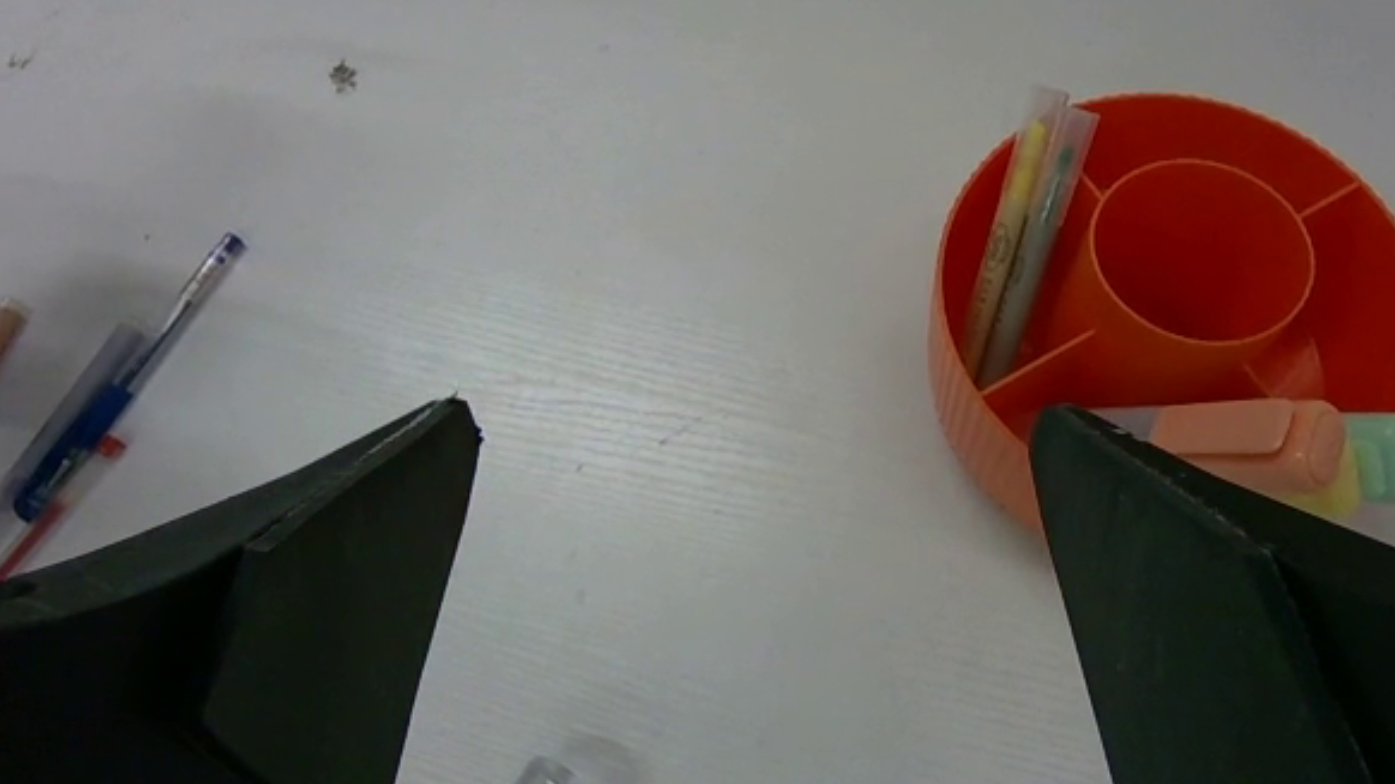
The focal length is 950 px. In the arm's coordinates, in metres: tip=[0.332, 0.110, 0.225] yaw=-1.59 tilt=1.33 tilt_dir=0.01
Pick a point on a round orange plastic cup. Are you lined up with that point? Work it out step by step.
Round orange plastic cup: at (974, 394)
Where the gripper would land if lowered straight down: (812, 624)
Error right in the picture ≈ 0.054 m
Error up in the picture ≈ 0.052 m
Picture right, in the arm's axes = (cos(yaw), sin(yaw)) = (cos(-1.59), sin(-1.59)) = (-0.019, -1.000)
Picture up, in the arm's axes = (-sin(yaw), cos(yaw)) = (1.000, -0.019)
Move = error right · picture right + error up · picture up = 0.054 · (-0.019, -1.000) + 0.052 · (1.000, -0.019) = (0.051, -0.055) m
Goal = tip + move = (0.332, 0.110) + (0.051, -0.055) = (0.383, 0.055) m
Distance to move = √(0.051² + (-0.055)²) = 0.075 m
Lined up (within 0.02 m)? 0.075 ≥ 0.02, so no
